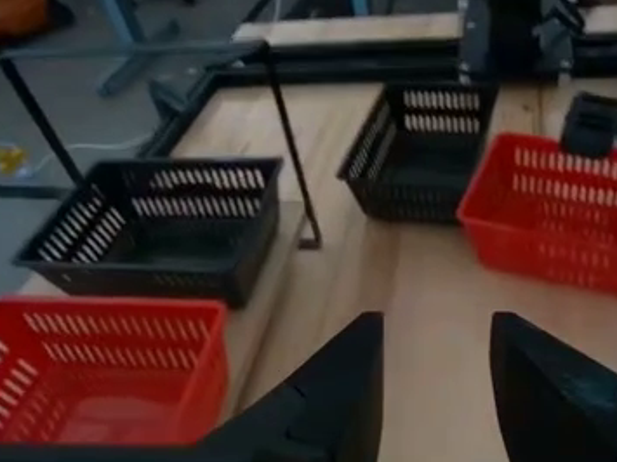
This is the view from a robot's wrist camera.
### is the point at (x=583, y=80) more distant from the lens than the point at (x=480, y=273)
Return a boolean.
True

### Please tell me the depth of the point at (x=475, y=181) as seen from the camera. Use a full sentence.
From the viewpoint of this photo, the point at (x=475, y=181) is 41cm away.

### Is the point at (x=433, y=294) more in the foreground than the point at (x=532, y=42)? Return a boolean.
True

### Give me the range from the camera to the point at (x=129, y=4). Use a full sentence.
The range from the camera to the point at (x=129, y=4) is 317cm.

### Give the 3D distance separating the point at (x=445, y=143) and the point at (x=475, y=181). Use a full sentence.
The estimated distance from the point at (x=475, y=181) to the point at (x=445, y=143) is 15cm.

### What's the depth to the point at (x=445, y=143)? Use a full sentence.
The picture puts the point at (x=445, y=143) at a depth of 55cm.

